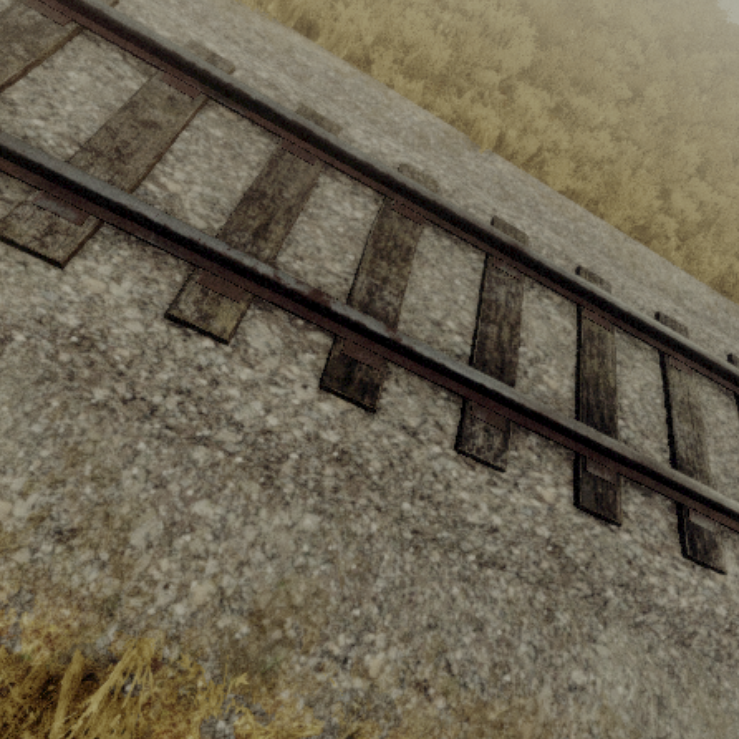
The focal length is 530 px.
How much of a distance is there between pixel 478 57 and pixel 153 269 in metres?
6.09

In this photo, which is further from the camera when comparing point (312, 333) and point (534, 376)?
point (534, 376)

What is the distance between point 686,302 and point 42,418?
20.9 ft

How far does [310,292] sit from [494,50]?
6.06m

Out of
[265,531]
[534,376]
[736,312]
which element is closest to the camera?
[265,531]

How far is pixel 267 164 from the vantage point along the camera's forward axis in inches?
156

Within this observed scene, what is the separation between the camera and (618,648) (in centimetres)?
351

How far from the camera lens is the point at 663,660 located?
143 inches

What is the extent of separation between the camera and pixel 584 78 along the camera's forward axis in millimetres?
8073

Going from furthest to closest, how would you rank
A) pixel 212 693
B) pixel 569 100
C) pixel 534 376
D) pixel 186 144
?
pixel 569 100
pixel 534 376
pixel 186 144
pixel 212 693

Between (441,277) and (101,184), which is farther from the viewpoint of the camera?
(441,277)

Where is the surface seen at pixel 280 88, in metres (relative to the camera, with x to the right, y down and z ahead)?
(-0.77, -2.45, 4.57)

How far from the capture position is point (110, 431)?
9.27 ft

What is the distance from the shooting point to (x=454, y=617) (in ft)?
10.3

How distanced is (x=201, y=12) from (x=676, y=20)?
12.3 m

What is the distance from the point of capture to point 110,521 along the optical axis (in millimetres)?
2635

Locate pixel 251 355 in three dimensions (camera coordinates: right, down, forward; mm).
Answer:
(-716, -88, 3216)

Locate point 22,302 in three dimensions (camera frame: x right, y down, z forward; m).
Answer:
(-1.85, -0.36, 2.82)

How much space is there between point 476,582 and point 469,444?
85 centimetres

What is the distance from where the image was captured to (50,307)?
2.87m

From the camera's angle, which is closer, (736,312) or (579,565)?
(579,565)

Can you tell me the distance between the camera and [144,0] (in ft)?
14.4

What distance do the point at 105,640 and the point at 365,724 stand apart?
1.37 metres
